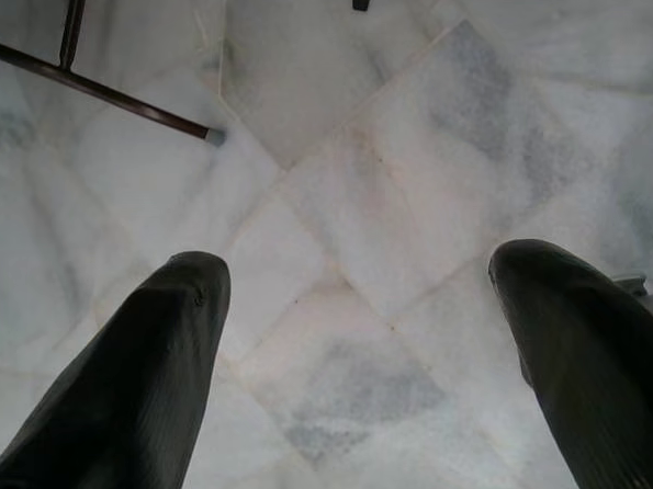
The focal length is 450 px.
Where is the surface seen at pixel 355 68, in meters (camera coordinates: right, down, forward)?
(0.041, -0.250, 0.636)

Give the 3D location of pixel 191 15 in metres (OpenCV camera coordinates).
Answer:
(-0.216, -0.367, 0.721)

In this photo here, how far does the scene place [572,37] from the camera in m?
0.560

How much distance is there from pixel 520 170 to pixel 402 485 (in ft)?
1.564

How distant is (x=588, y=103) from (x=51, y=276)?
909 millimetres

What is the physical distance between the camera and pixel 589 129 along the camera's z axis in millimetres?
561

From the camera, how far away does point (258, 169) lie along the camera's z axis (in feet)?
2.245

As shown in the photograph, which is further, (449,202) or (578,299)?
(449,202)

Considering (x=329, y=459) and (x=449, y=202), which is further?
(x=329, y=459)

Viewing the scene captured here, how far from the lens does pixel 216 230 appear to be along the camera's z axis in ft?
2.333

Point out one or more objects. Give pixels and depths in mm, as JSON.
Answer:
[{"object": "pale marble floor", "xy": [353, 198], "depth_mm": 646}]

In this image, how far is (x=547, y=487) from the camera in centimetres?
59.8

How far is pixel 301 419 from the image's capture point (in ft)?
2.246

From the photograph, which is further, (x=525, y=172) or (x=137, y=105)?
(x=137, y=105)

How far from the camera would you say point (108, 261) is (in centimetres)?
79.5

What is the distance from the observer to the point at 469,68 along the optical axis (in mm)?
595

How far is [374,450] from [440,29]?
1.981 ft

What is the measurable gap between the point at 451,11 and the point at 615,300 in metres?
0.629
